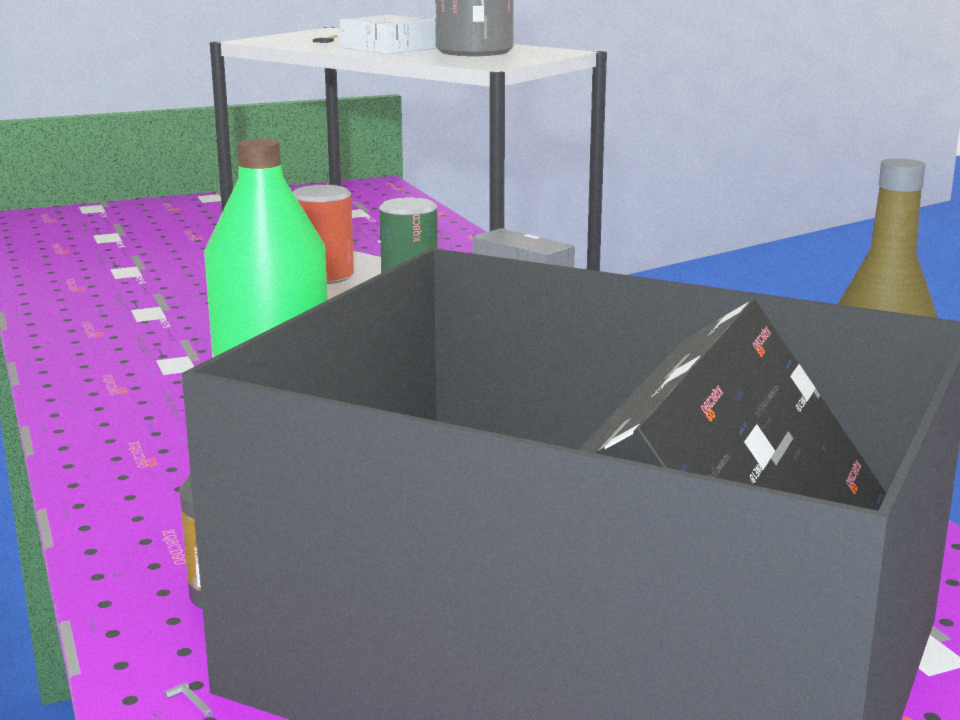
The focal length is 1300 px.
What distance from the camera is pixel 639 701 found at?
0.679 m

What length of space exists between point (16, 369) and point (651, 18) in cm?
352.6

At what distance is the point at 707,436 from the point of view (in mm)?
706

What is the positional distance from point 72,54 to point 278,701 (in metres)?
2.911

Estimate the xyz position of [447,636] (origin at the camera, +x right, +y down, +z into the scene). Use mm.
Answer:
(-18, 154, 725)

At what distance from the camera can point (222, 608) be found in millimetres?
801

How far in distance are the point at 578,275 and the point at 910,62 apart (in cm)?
493.6

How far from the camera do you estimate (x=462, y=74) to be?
131.5 centimetres

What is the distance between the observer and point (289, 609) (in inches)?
30.51

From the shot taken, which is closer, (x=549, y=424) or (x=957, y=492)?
(x=549, y=424)

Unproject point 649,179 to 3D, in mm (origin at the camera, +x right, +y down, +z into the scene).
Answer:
(617, -657, 4723)

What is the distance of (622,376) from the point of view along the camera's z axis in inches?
37.73

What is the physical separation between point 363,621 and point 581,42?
3.827 metres

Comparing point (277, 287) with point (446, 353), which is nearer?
point (277, 287)

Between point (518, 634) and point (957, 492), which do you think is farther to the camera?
point (957, 492)

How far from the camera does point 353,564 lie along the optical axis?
0.740m

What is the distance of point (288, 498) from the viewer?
747mm
